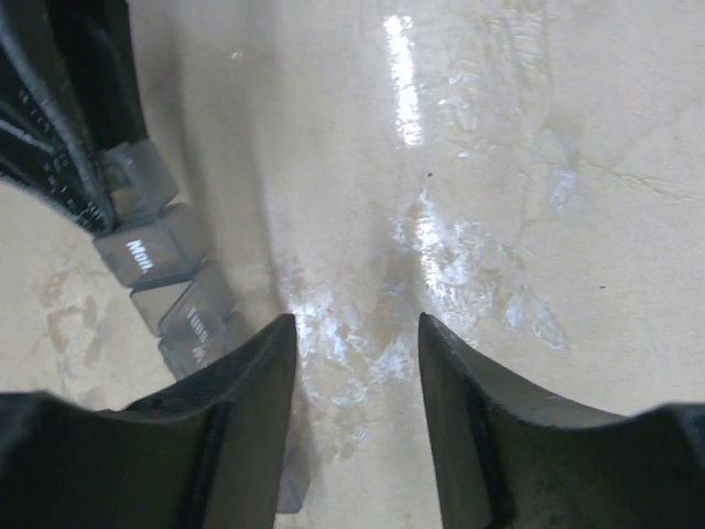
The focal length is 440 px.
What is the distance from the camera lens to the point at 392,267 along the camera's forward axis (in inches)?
9.52

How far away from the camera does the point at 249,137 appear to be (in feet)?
0.787

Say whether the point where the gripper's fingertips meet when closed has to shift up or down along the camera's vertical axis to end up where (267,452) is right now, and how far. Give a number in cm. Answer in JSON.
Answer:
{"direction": "down", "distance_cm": 2.4}

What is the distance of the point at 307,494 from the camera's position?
25.5 cm

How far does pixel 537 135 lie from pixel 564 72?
0.036 m

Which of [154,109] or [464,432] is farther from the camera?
[154,109]

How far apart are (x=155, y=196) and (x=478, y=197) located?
160 mm

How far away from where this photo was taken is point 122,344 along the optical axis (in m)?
0.253

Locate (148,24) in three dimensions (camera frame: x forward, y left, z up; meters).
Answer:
(0.237, 0.118, 0.137)

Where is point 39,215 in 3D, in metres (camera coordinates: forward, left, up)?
(0.249, 0.187, 0.032)

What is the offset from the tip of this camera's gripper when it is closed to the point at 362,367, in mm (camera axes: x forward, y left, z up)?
(98, -2, -37)

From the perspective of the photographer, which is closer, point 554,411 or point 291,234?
point 554,411

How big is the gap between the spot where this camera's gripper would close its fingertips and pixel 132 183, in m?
0.101

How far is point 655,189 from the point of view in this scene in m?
0.232

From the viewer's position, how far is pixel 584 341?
24.0 centimetres

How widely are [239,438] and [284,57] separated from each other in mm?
216

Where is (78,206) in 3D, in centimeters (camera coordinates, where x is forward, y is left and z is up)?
(16.3, 10.8, 2.5)

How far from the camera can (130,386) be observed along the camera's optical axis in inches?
10.03

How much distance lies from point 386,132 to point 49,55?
5.98 inches

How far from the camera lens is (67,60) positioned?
0.156m

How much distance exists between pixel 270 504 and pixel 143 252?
11.8cm

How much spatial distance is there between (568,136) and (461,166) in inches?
2.37

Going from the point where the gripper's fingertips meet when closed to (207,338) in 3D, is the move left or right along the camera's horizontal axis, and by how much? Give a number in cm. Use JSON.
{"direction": "left", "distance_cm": 6.8}

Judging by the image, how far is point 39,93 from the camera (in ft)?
0.432
